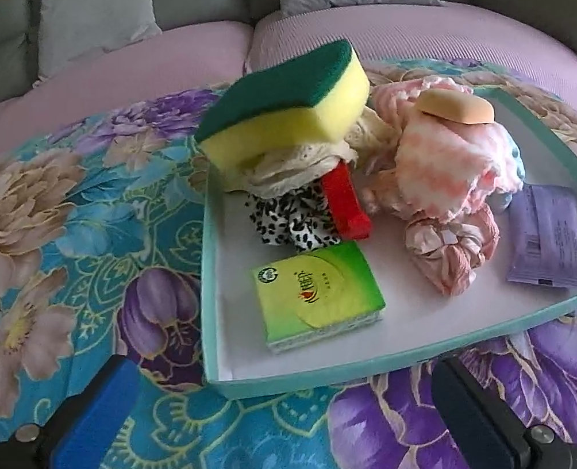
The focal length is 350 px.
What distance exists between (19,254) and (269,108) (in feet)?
0.96

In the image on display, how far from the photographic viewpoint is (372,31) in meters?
0.56

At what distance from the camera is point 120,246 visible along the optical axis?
263mm

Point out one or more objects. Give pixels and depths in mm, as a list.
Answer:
- leopard scrunchie [291, 226]: 205 mm
- purple packet [548, 243]: 183 mm
- teal-rimmed tray [553, 155]: 243 mm
- green tissue pack [315, 292]: 183 mm
- yellow-green sponge [287, 111]: 165 mm
- floral blanket [56, 217]: 303 mm

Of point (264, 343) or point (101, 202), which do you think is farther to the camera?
point (101, 202)

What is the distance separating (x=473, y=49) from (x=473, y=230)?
498mm

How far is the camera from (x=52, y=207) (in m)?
0.32

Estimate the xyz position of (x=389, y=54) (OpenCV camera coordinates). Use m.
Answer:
(0.160, -0.285, 0.492)

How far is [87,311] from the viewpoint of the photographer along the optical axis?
0.22 m

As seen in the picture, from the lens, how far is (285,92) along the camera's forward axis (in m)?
0.17

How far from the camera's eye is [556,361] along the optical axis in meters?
0.15

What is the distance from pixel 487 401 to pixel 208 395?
0.482 ft

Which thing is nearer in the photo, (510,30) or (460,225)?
(460,225)

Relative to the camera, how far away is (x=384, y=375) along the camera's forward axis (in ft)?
0.56

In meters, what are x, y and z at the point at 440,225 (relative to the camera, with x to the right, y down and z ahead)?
(0.091, -0.006, 0.198)

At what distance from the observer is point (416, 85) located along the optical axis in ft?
0.75

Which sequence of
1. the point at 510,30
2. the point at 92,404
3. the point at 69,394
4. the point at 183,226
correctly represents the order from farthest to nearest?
the point at 510,30 > the point at 183,226 > the point at 69,394 > the point at 92,404

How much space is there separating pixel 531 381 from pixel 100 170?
0.43 meters
